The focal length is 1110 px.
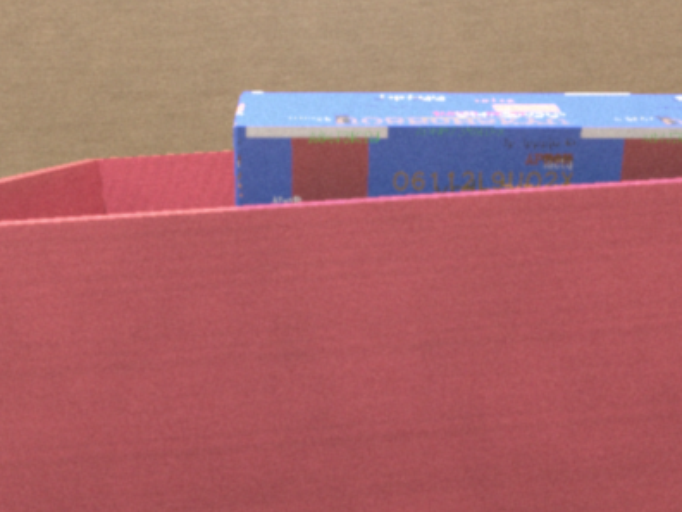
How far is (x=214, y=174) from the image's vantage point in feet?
2.05

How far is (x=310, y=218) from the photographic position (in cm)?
23.5

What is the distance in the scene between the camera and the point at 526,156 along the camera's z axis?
0.26 metres

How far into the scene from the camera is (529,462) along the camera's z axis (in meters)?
0.24

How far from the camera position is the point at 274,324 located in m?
0.24

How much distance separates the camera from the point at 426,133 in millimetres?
253

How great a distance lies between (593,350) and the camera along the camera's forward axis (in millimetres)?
241

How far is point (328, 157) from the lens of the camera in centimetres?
25.4
